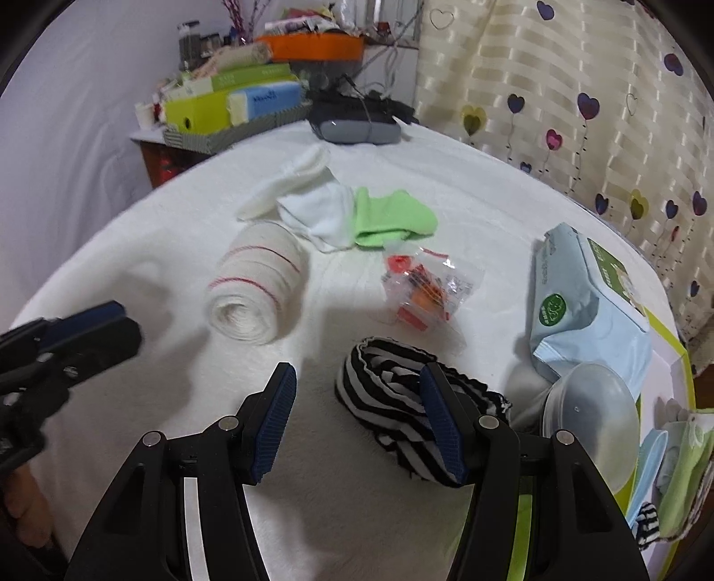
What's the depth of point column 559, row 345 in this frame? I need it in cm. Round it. 12 cm
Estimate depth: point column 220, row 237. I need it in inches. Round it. 8 in
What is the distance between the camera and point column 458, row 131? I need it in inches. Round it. 20 in
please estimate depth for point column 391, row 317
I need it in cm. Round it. 18 cm
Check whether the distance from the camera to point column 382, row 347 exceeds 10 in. Nope
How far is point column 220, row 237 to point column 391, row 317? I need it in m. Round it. 0.16 m
